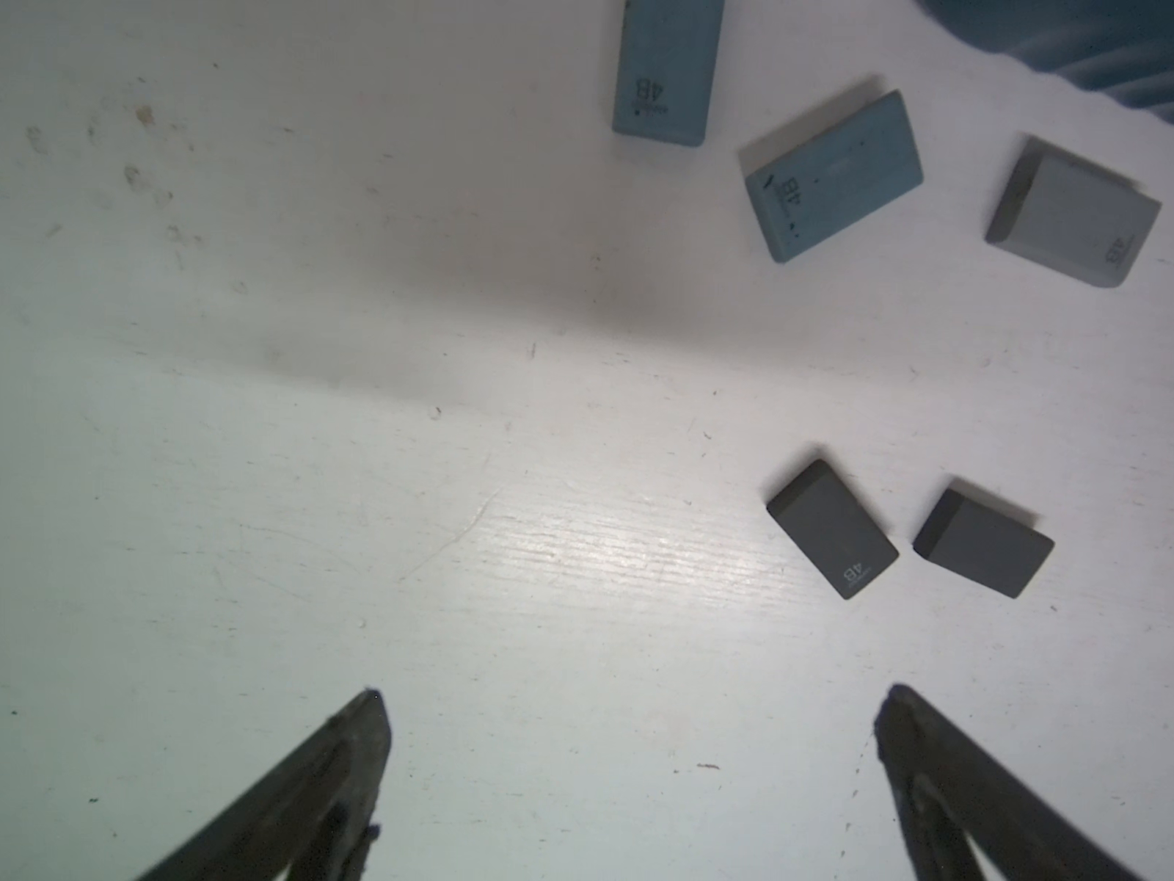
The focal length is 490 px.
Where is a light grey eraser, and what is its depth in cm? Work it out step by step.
Pixel: (1073, 211)
Endpoints: (1005, 187), (1140, 247)
Apparent size = sqrt((1140 - 1005)**2 + (247 - 187)**2) = 148 px
Actual size ~ 4.6 cm
Distance = focal length * actual size / apparent size = 490 * 4.6 / 148 = 15.2 cm
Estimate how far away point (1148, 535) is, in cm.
19.4
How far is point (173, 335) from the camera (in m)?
0.14
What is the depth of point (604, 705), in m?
0.19
